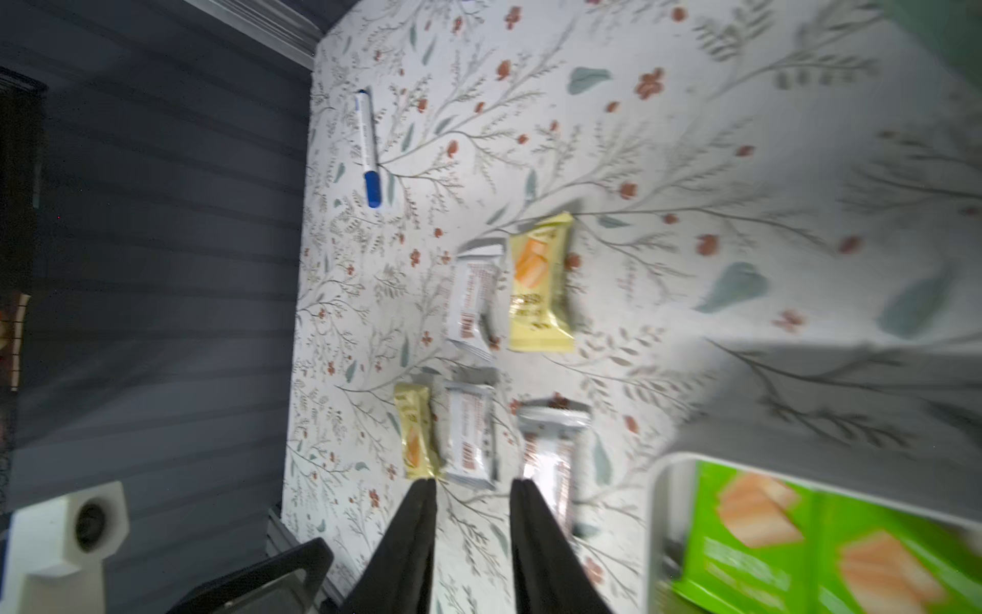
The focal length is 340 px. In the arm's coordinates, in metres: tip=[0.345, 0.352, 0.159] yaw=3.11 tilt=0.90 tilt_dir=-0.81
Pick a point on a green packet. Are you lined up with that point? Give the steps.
Green packet: pixel (755, 514)
Going straight down, the gripper lands at: (644, 418)
Gap right in the image ≈ 0.051 m
Gap up in the image ≈ -0.028 m
Image right, in the arm's axes = (cos(yaw), sin(yaw)) = (cos(3.11), sin(3.11)) = (-1.000, 0.032)
Image up, in the arm's axes = (-sin(yaw), cos(yaw)) = (-0.032, -1.000)
Move = gap right × image right + gap up × image up = 0.051 × (-1.000, 0.032) + (-0.028) × (-0.032, -1.000) = (-0.050, 0.030) m
Goal = tip + move = (0.345, 0.352) + (-0.050, 0.030) = (0.295, 0.382) m
Length of the move = √((-0.050)² + 0.030²) = 0.058 m
Lined up (within 0.02 m)? 0.058 ≥ 0.02, so no
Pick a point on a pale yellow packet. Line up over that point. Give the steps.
Pale yellow packet: pixel (537, 312)
Going straight down, the gripper lands at: (644, 418)
Gap right in the image ≈ -0.059 m
Gap up in the image ≈ 0.060 m
Image right, in the arm's axes = (cos(yaw), sin(yaw)) = (cos(3.11), sin(3.11)) = (-1.000, 0.032)
Image up, in the arm's axes = (-sin(yaw), cos(yaw)) = (-0.032, -1.000)
Move = gap right × image right + gap up × image up = -0.059 × (-1.000, 0.032) + 0.060 × (-0.032, -1.000) = (0.057, -0.062) m
Goal = tip + move = (0.345, 0.352) + (0.057, -0.062) = (0.402, 0.290) m
Length of the move = √(0.057² + (-0.062)²) = 0.084 m
Lined up to begin with (within 0.02 m)? 0.084 ≥ 0.02, so no
